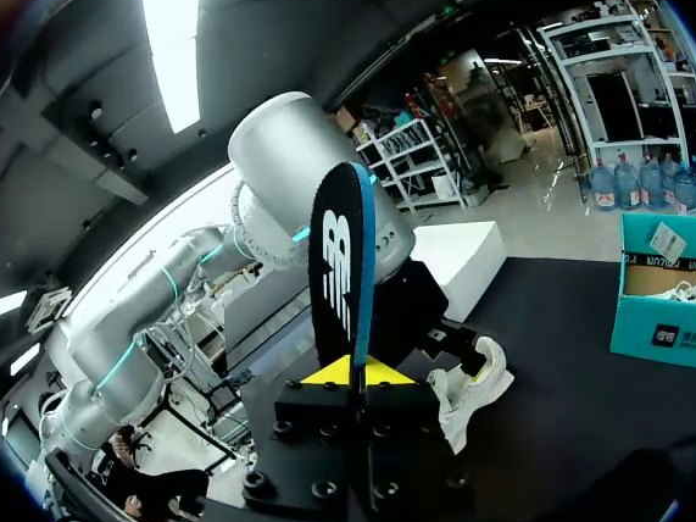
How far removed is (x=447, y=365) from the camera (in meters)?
0.544

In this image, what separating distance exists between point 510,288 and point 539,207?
2.424 metres

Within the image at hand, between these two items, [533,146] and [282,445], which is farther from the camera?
[533,146]

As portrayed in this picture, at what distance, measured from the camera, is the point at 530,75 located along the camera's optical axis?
346.4 centimetres

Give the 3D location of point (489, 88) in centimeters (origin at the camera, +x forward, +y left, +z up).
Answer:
(381.8, -288.7, 360.7)

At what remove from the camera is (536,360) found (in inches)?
15.67

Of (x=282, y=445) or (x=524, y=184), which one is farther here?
(x=524, y=184)

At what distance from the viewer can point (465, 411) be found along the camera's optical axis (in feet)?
1.135

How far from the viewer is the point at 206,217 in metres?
4.232

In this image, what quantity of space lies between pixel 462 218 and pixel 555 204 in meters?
1.268

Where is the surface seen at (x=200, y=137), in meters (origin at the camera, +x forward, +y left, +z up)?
(3.794, 2.770, 2.295)

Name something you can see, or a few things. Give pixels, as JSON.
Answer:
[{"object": "shoebox", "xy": [671, 334]}]

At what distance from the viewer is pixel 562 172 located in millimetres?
2486

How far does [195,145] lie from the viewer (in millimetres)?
3882

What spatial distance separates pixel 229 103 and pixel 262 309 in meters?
3.768

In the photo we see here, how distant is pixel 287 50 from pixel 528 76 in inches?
201.92

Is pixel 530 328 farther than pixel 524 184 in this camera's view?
No

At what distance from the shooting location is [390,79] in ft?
10.119
